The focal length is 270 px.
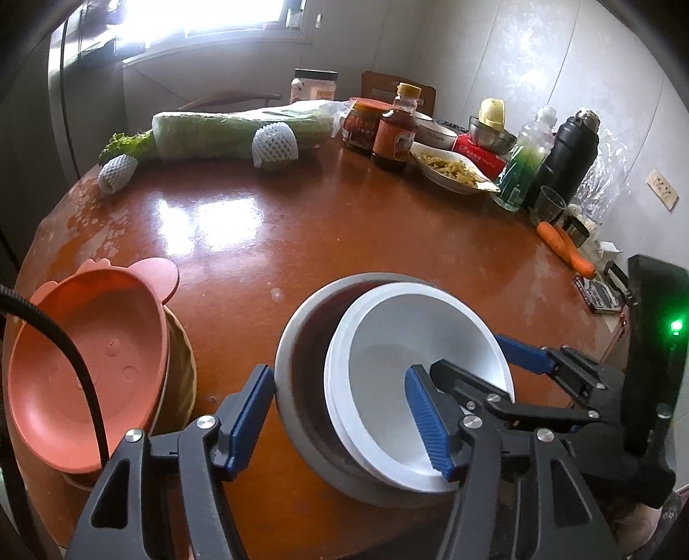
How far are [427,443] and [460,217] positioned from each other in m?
0.347

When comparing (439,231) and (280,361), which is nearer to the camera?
(280,361)

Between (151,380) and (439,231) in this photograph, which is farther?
(439,231)

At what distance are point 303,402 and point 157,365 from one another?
3.29 inches

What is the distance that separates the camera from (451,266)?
10.68 inches

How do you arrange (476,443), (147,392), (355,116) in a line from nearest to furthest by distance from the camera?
(476,443), (147,392), (355,116)

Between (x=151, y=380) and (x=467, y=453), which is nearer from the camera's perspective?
(x=467, y=453)

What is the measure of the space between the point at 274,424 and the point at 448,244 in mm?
268

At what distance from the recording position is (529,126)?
0.292 m

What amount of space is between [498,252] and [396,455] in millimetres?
309

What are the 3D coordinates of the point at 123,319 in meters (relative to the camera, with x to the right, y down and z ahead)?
(-0.143, 0.012, 0.129)

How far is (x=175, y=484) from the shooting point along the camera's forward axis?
108 mm

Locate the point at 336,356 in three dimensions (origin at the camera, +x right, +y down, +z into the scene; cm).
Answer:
(-0.2, 2.3, 11.0)

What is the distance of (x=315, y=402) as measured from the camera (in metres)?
0.121

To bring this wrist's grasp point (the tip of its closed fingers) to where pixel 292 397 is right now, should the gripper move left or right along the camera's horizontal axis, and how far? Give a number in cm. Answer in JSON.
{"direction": "left", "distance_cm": 2.3}

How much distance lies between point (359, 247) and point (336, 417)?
191mm

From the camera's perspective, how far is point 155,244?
21.5cm

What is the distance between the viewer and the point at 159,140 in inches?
10.36

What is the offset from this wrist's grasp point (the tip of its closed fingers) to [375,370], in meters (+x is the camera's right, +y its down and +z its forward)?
(0.020, 0.006, 0.020)

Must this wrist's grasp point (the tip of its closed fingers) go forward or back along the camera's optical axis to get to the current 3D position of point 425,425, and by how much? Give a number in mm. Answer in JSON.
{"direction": "back", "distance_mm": 43}

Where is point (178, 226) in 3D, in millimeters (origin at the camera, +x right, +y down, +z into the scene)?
(-174, -79, 234)

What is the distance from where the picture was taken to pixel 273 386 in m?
0.116

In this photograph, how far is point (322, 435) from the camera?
4.38 inches

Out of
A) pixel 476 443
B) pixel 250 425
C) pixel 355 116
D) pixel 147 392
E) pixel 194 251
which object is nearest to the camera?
pixel 476 443

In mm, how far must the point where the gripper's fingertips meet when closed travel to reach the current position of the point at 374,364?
29

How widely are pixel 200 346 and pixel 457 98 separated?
1.411 meters

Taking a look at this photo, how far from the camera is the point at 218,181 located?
296 mm
